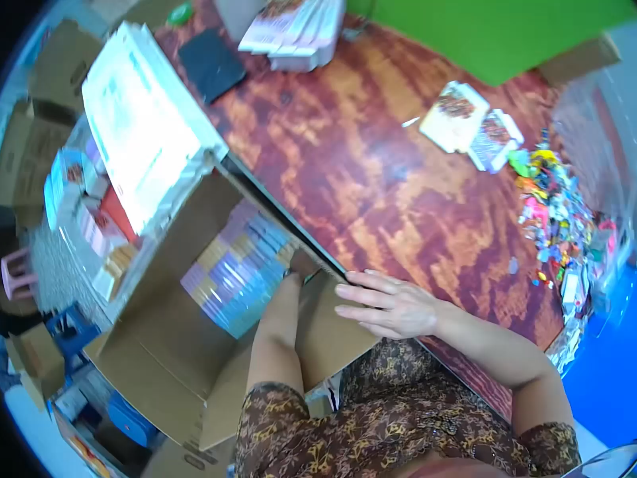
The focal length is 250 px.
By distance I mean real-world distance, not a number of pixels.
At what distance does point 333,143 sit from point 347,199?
0.266ft

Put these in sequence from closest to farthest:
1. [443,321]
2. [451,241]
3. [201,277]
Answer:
[443,321]
[451,241]
[201,277]

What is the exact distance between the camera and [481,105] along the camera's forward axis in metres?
0.311

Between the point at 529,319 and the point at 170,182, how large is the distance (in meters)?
0.712

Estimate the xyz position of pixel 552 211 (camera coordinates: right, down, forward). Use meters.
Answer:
(0.465, -0.058, 0.322)

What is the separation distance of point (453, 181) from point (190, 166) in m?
0.384

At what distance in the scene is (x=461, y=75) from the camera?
0.308 metres

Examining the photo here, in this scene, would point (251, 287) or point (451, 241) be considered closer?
point (451, 241)

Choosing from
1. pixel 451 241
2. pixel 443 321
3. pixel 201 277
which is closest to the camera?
pixel 443 321

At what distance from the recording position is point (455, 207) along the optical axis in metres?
0.334

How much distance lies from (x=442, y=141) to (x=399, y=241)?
171 mm

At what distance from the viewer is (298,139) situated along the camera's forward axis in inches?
12.60

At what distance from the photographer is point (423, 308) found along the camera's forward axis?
0.303m

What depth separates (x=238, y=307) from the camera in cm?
86.2

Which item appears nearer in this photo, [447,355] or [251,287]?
[447,355]

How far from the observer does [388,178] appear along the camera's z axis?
12.97 inches

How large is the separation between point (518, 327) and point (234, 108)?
0.674 m

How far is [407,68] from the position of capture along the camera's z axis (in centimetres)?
30.7

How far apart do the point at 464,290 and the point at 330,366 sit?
25.9cm

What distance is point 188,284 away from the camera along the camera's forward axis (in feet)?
2.829

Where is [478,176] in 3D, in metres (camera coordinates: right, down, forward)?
(0.260, -0.106, 0.332)

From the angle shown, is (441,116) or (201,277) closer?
(441,116)

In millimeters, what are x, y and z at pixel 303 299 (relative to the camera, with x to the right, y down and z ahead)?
(-40, 154, 617)
